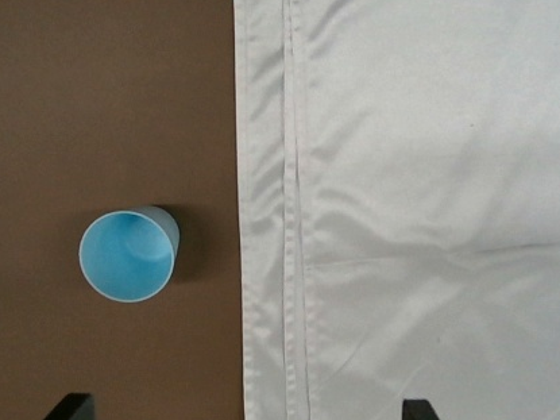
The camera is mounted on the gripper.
Now find how far the point at (x=35, y=69) is from the point at (x=304, y=56). Report lengths in centimeters. Answer in a sentence.

In the real scene, the point at (x=304, y=56) and the point at (x=35, y=69) are separated by 24.2 centimetres, point to point.

Now find how far the point at (x=333, y=301) is from the point at (x=62, y=220). Report lengths in centimeters. Answer in a sentence.

In the real scene, the point at (x=62, y=220) and the point at (x=333, y=301) are separated by 27.3 centimetres, point to point.

Now find how far the point at (x=414, y=305) is from the point at (x=325, y=419). Report lengths in centimeters. Answer in a sentence.

In the real scene, the point at (x=325, y=419) and the point at (x=414, y=305) are separated by 15.1 centimetres, point to point.

